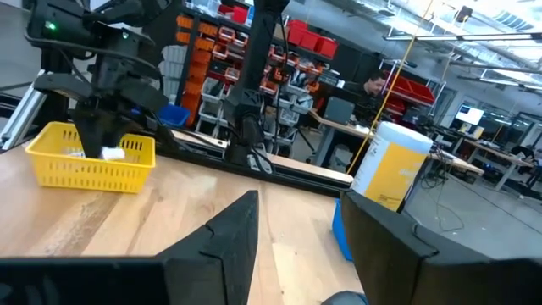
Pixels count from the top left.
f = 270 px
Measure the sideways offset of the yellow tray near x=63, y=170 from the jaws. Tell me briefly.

11.5 in left, roughly.

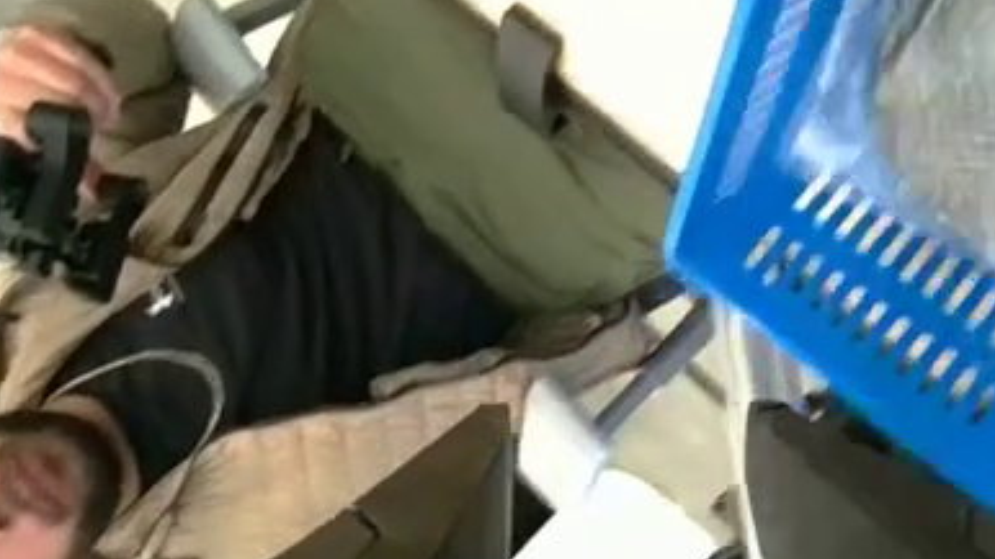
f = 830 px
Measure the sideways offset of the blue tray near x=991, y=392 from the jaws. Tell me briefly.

4.2 in right, roughly.

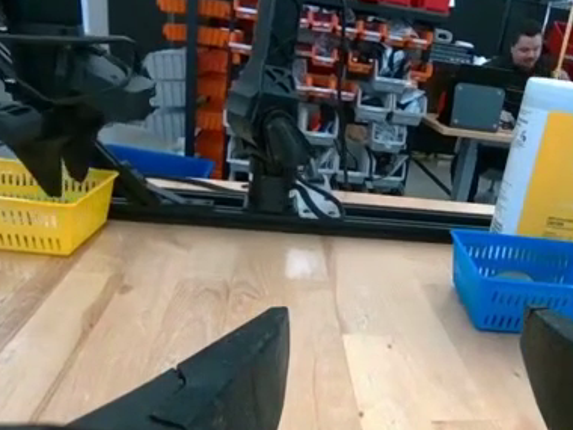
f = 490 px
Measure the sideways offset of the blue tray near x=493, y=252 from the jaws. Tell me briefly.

5.2 in right, roughly.

